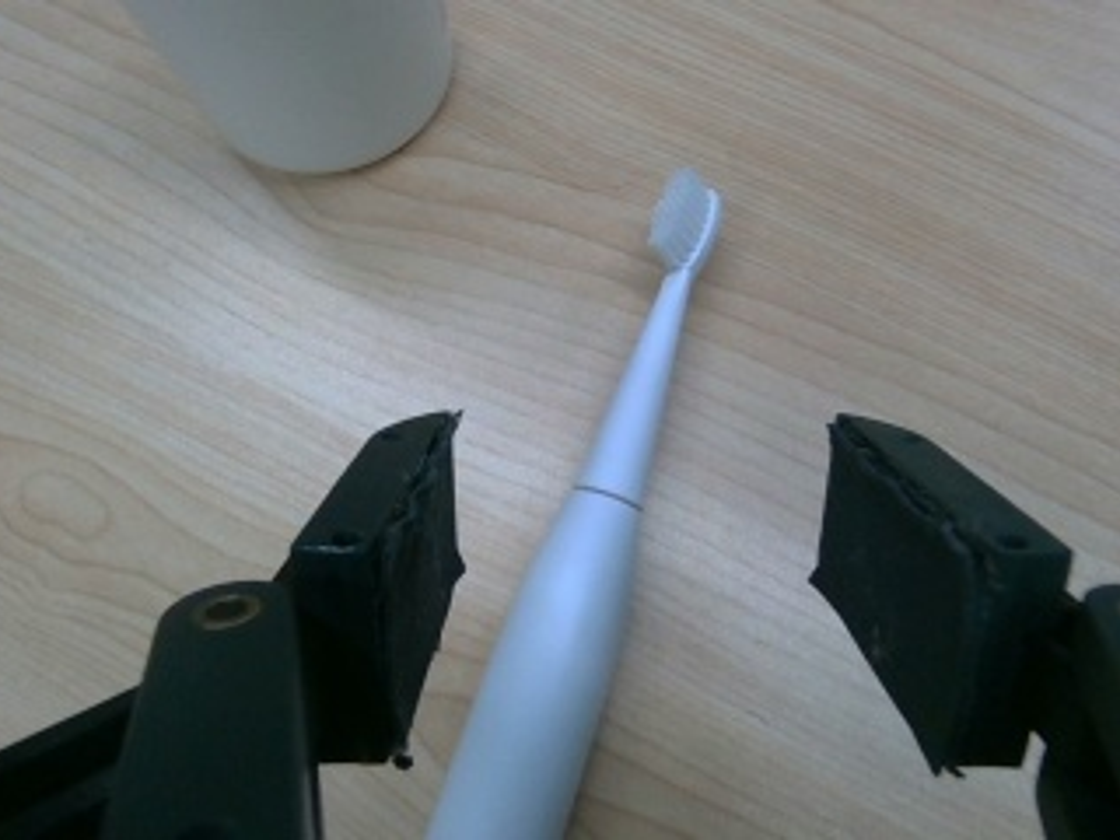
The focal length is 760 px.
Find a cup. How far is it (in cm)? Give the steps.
Pixel: (309, 82)
Edge pixels: (187, 87), (446, 87)
Span in the image = 446 − 187 = 259 px
Physical span ≈ 6.2 cm
Distance = focal length × physical span ÷ span in the image = 760 × 6.2 ÷ 259 = 18.2 cm
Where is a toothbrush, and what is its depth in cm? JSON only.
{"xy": [607, 488], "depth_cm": 16.3}
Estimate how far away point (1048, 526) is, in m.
0.17
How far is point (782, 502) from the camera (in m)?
0.17
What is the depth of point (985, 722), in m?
0.07
